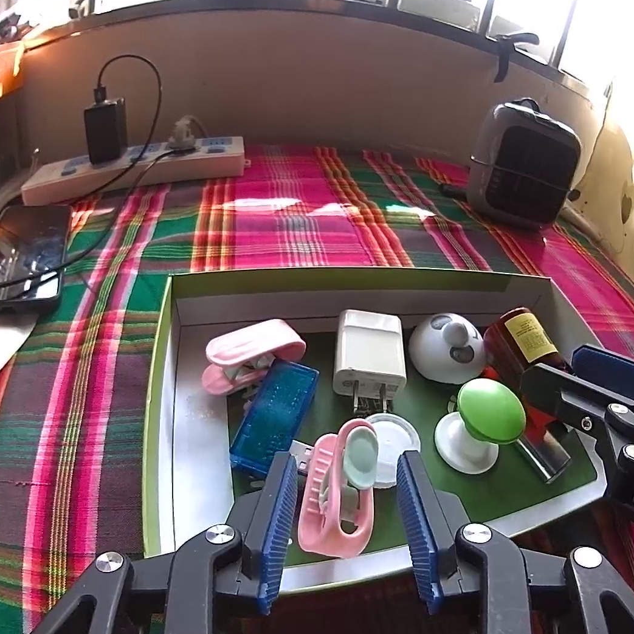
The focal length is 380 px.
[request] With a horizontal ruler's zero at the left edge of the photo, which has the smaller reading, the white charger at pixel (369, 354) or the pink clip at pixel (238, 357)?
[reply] The pink clip
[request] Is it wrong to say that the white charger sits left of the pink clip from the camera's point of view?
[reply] Yes
